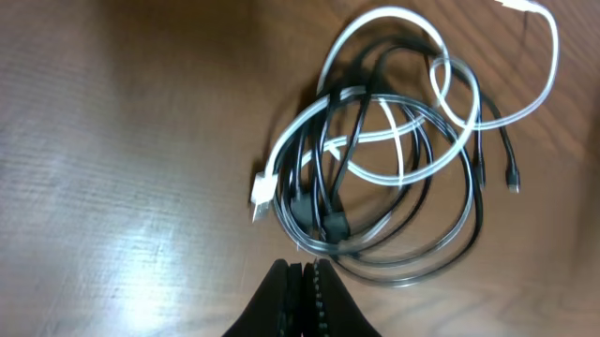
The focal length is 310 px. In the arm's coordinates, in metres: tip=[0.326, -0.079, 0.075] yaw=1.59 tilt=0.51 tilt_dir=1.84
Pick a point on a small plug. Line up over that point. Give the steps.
Small plug: pixel (265, 182)
Where the gripper would land: (226, 183)
Gap right in the image ≈ 0.020 m
Gap up in the image ≈ 0.000 m
Image right, in the arm's axes = (cos(yaw), sin(yaw)) = (cos(1.59), sin(1.59)) = (-0.019, 1.000)
Image up, in the arm's axes = (-sin(yaw), cos(yaw)) = (-1.000, -0.019)
Move = gap right × image right + gap up × image up = 0.020 × (-0.019, 1.000) + 0.000 × (-1.000, -0.019) = (0.000, 0.020) m
Goal = tip + move = (0.326, -0.079) + (0.000, 0.020) = (0.326, -0.059) m
Length of the move = √(0.000² + 0.020²) = 0.02000 m
Lined up before moving (within 0.02 m)? 0.02000 ≥ 0.02, so no
